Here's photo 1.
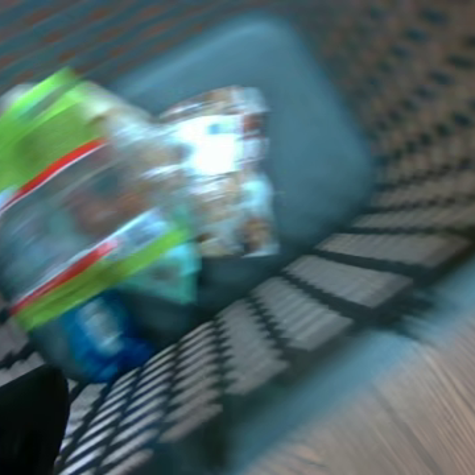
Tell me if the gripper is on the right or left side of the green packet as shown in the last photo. right
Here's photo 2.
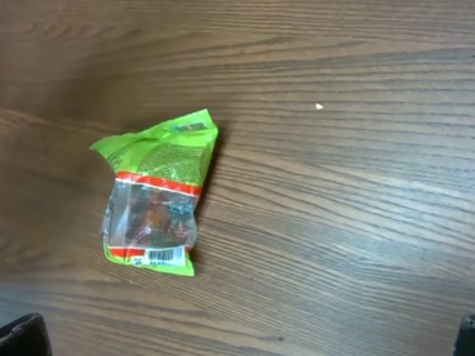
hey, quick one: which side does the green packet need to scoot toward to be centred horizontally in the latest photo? right
